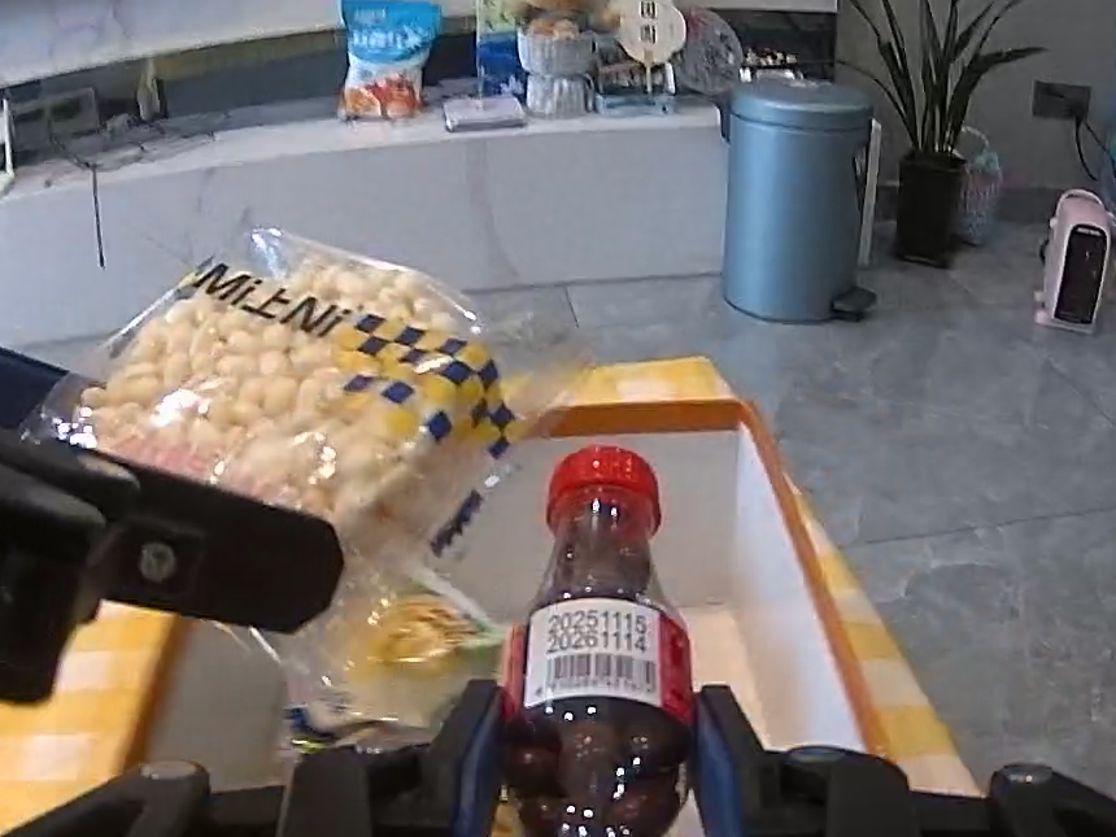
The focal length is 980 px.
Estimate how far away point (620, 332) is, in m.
1.636
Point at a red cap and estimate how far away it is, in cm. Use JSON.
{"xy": [598, 465], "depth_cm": 17.9}
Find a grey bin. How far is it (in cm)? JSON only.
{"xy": [793, 213], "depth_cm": 157.8}
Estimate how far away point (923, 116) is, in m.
1.909
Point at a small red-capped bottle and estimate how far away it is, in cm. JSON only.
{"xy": [598, 658], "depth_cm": 12.5}
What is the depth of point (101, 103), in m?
1.674
